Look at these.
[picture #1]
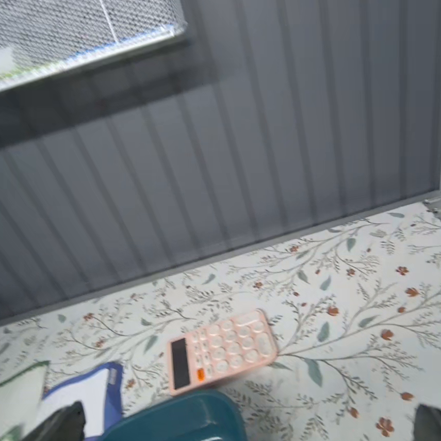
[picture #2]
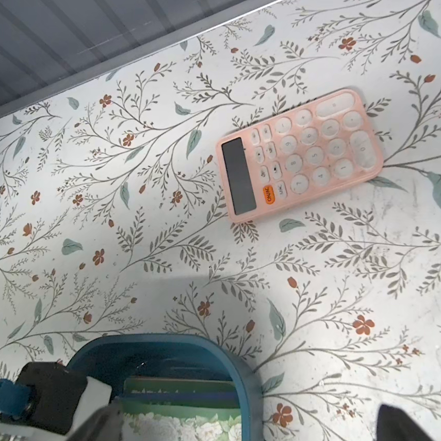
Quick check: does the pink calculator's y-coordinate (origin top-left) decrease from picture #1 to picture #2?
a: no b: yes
b
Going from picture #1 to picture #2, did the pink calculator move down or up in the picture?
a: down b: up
b
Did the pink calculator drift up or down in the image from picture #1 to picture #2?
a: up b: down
a
